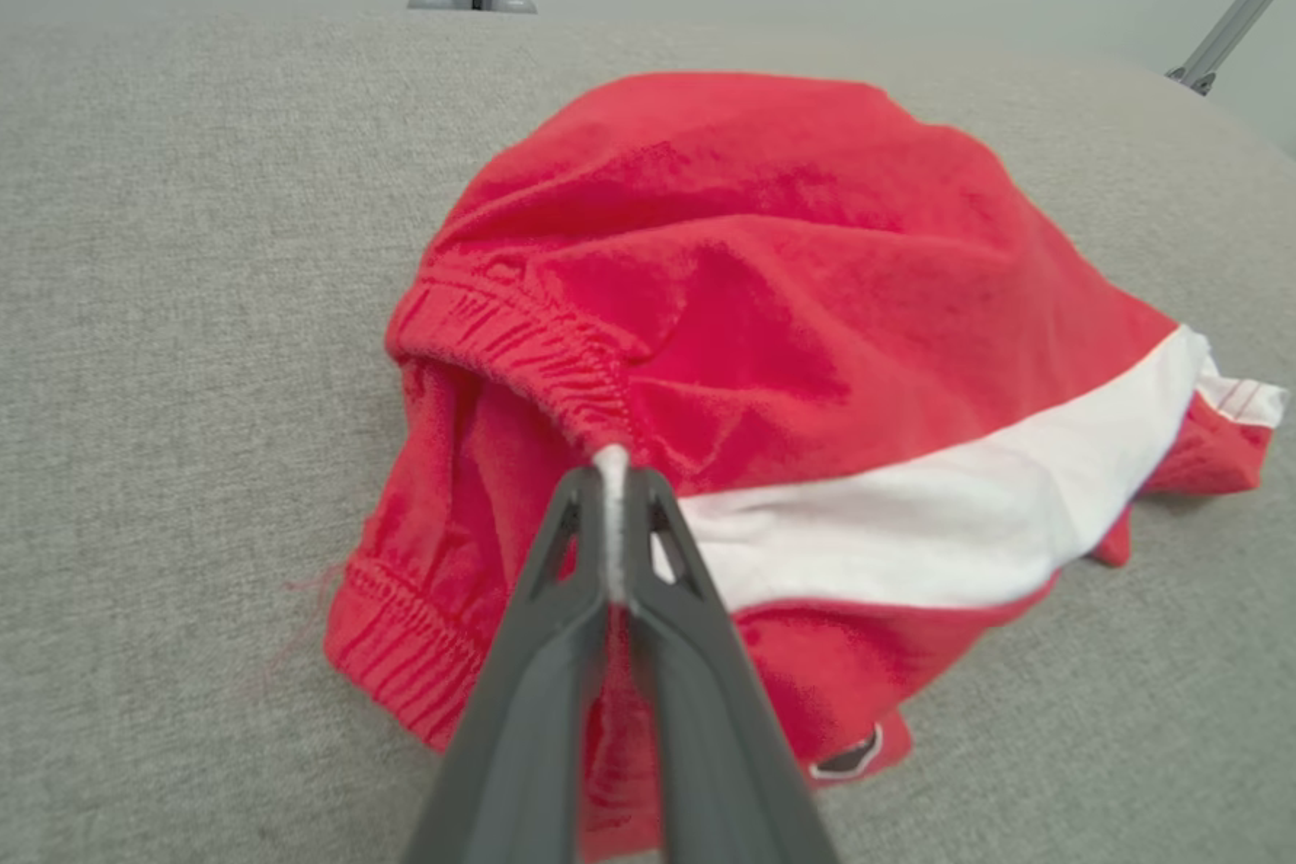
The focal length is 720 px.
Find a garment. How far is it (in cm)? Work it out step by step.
Location: (805, 319)
Edges: (441, 228), (960, 654)
Apparent span = sqrt((960 - 441)^2 + (654 - 228)^2) = 671 px
Physical span ≈ 12.2 cm
Depth = focal length * physical span / apparent span = 720 * 12.2 / 671 = 13.1 cm
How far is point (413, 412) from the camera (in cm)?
13.9
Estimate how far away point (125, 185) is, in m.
0.20
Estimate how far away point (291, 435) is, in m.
0.16
